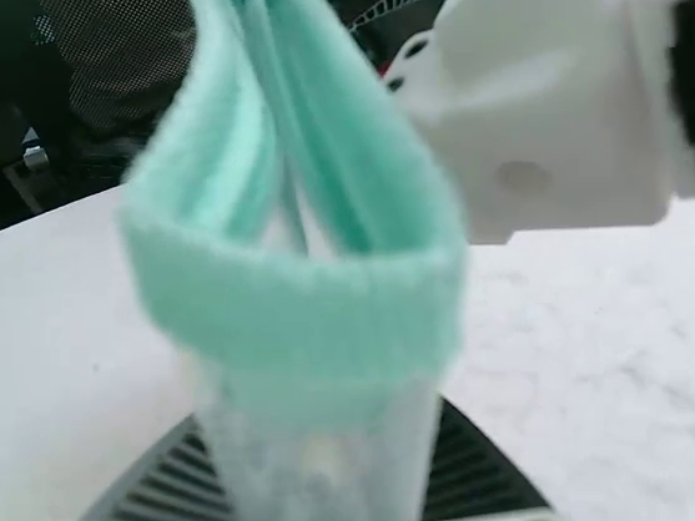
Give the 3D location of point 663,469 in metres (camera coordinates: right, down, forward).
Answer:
(0.130, 0.086, 0.233)

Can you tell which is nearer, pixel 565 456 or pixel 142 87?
pixel 565 456

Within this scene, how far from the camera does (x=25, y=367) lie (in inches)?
13.46

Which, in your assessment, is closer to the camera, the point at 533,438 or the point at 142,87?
the point at 533,438

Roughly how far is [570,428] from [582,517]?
0.04 m

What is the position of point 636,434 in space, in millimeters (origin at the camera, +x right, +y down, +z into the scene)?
(125, 75, 246)

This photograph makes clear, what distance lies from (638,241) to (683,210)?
40 millimetres

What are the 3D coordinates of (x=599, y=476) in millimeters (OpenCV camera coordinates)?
(104, 90, 236)

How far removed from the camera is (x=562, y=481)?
237 millimetres

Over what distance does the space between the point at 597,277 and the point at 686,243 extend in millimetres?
57

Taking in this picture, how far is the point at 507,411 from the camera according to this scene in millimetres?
264

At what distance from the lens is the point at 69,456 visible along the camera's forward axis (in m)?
0.29

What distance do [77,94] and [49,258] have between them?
22.67 inches

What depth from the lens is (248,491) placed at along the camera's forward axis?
4.72 inches

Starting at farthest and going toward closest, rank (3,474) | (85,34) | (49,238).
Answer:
(85,34), (49,238), (3,474)

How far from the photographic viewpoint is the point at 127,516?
111 mm

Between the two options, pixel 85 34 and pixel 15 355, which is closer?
pixel 15 355

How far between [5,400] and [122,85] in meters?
0.67

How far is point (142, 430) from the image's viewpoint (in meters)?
0.29

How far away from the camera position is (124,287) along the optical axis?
0.38m

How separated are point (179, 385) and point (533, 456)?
18.5 centimetres

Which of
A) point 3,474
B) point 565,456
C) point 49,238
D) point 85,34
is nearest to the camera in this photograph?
point 565,456

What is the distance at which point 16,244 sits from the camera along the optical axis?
1.430 feet
